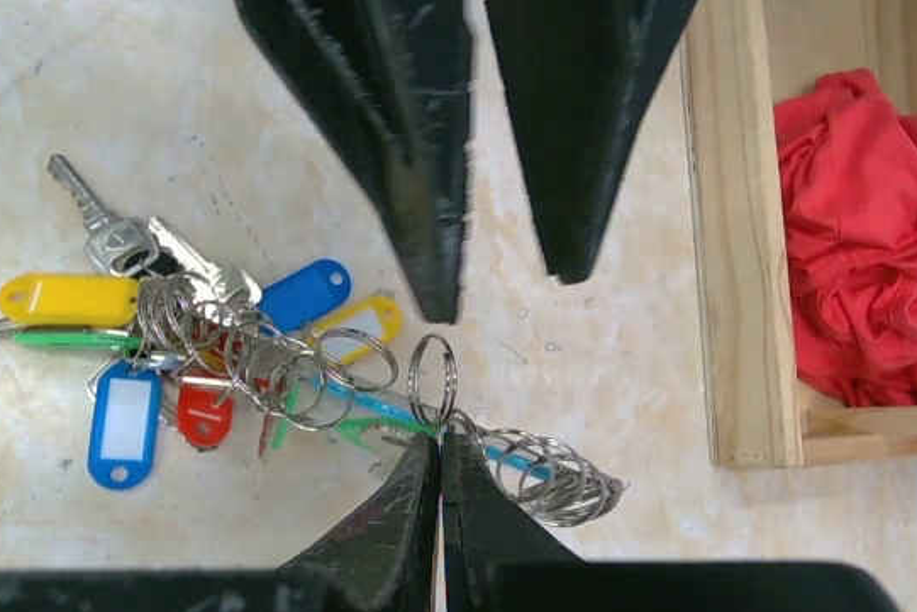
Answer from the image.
### Scanning this photo from top to bottom, which of the red-tagged key at <204, 422> or the blue tag at <305, 295> do you reach last?
(A) the blue tag
(B) the red-tagged key
B

### If a curtain were drawn across the photo starting from the left edge, would the blue tag at <305, 295> be hidden before the centre is?
(A) yes
(B) no
A

### From the camera's view, if the gripper moved a little leftward, would the space between it and the blue tag at <305, 295> get larger or smaller?
(A) larger
(B) smaller
B

